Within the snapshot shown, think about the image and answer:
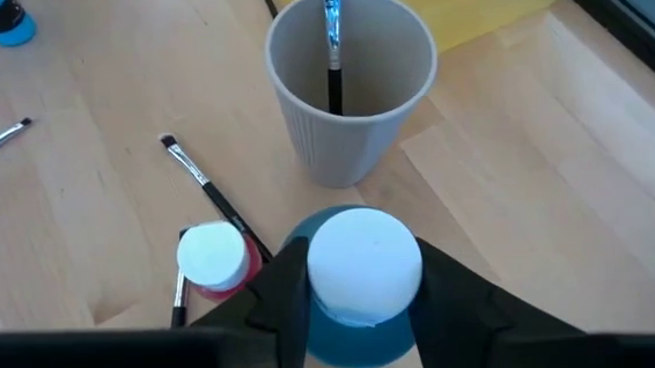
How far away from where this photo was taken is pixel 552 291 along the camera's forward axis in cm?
25.1

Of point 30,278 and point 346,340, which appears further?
point 30,278

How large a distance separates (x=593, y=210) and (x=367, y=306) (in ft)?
0.881

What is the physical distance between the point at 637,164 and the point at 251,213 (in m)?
0.299

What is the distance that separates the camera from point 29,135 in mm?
272

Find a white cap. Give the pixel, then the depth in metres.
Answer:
(361, 263), 0.087 metres

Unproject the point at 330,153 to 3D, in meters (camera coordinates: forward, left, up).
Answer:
(0.205, -0.002, 0.017)

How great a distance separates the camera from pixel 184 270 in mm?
146

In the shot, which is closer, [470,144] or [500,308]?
[500,308]

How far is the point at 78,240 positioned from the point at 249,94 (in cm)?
15.8

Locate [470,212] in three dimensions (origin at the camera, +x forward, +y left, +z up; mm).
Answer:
(270, -103, -20)

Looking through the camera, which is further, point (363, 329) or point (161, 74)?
point (161, 74)

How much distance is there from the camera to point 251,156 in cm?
27.6

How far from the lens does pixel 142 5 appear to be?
327 millimetres

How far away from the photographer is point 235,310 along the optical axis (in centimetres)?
6.3

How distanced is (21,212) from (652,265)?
437mm

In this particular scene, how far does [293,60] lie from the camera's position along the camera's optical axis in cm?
20.7

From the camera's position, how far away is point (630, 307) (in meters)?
0.249
